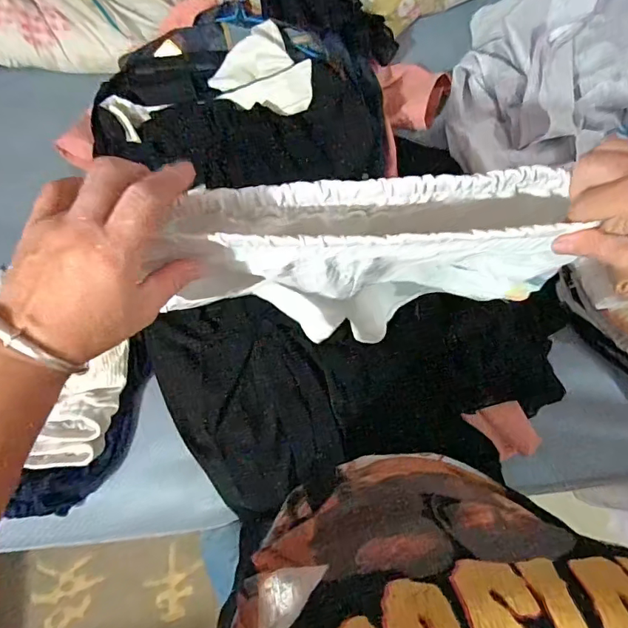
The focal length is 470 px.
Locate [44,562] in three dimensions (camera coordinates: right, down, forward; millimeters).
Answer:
(-605, 562, 1126)

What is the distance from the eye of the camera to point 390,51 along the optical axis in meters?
0.79

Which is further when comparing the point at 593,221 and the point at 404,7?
the point at 404,7

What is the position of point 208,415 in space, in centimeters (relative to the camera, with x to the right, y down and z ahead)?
(-14.7, 14.4, 68.4)

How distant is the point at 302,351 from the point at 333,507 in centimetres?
36.8

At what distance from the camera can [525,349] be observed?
2.163ft

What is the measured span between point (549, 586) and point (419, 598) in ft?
0.17

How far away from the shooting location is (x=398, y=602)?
18.4 centimetres

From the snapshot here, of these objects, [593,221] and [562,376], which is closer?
[593,221]

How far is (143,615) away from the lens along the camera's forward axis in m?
1.16

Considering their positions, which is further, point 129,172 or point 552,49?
point 552,49

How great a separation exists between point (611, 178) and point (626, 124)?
63.3 centimetres

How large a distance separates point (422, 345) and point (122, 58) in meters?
0.68

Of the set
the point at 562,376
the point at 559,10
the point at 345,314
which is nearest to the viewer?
the point at 345,314

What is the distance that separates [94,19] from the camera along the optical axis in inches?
29.37

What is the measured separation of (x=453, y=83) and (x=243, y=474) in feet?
2.27

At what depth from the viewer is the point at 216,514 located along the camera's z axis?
2.305ft

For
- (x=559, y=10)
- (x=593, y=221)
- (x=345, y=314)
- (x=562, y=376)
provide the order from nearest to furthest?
(x=593, y=221) < (x=345, y=314) < (x=562, y=376) < (x=559, y=10)

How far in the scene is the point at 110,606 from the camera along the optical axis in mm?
1155

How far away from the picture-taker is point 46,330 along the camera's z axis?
0.852 feet

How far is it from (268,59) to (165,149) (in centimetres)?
21.5

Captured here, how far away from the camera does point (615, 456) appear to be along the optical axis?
0.69 metres

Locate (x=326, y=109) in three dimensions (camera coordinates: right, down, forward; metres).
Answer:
(0.021, -0.317, 0.714)
